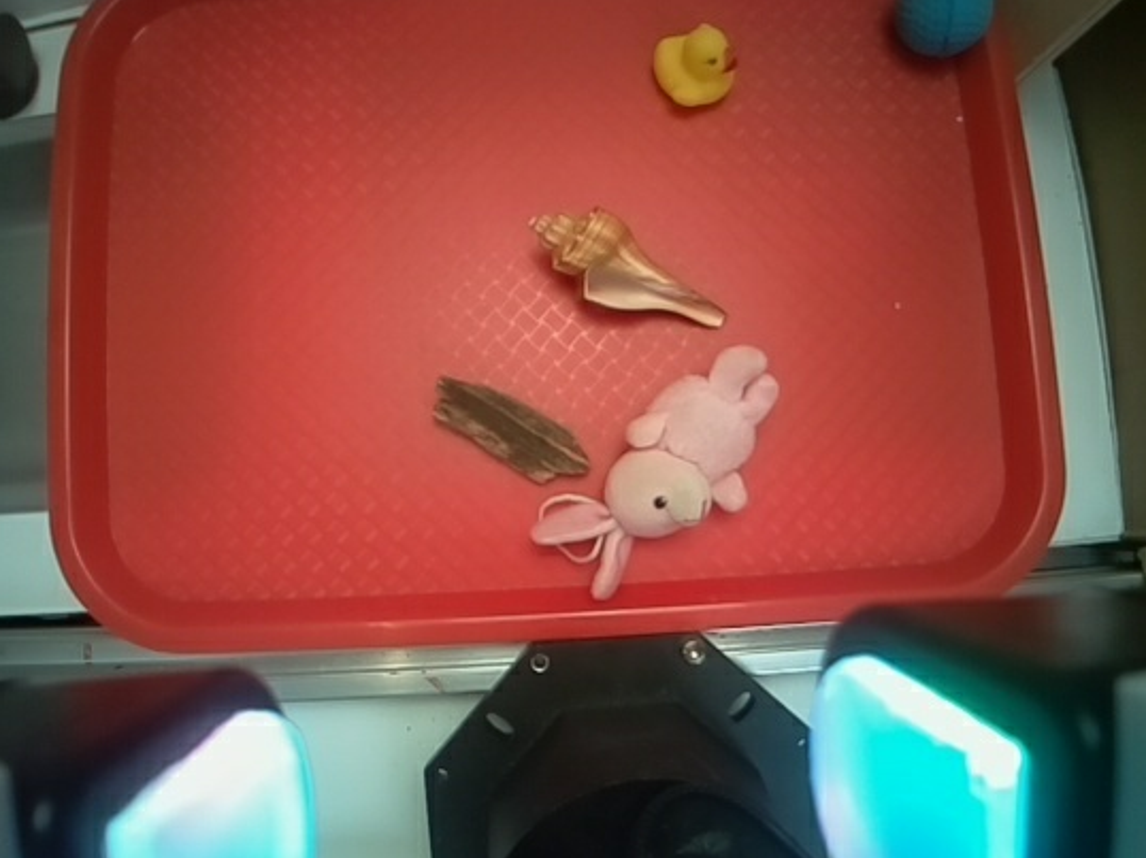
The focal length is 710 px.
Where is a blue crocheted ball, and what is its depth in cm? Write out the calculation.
Location: (946, 5)
Edges: (895, 7), (993, 7)
Span in pixels = 993 − 895 = 98 px
Physical span ≈ 3.9 cm
Depth = focal length × physical span ÷ span in pixels = 710 × 3.9 ÷ 98 = 28.3 cm
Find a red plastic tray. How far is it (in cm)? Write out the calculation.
Location: (305, 260)
Edges: (52, 298), (1044, 298)
Span in pixels = 1044 − 52 = 992 px
Physical span ≈ 41.2 cm
Depth = focal length × physical span ÷ span in pixels = 710 × 41.2 ÷ 992 = 29.5 cm
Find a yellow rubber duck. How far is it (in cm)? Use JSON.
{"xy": [695, 64], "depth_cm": 27.6}
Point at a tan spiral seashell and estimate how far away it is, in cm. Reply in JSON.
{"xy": [623, 273], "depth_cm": 27.0}
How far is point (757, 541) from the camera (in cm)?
28.6
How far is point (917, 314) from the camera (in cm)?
29.3
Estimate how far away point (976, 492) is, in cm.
28.9
